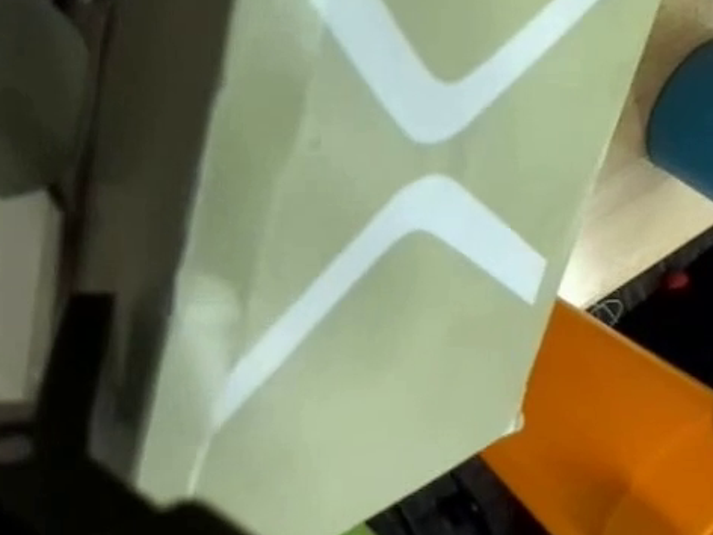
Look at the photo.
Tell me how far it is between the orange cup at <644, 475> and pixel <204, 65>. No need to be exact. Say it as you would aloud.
Two hundred ninety-four millimetres.
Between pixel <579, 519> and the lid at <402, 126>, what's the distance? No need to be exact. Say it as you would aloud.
Two hundred seventy millimetres.
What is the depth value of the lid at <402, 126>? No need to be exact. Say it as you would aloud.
One hundred fifty-nine millimetres.
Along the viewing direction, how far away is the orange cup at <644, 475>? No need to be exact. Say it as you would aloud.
Three hundred eighty-three millimetres.
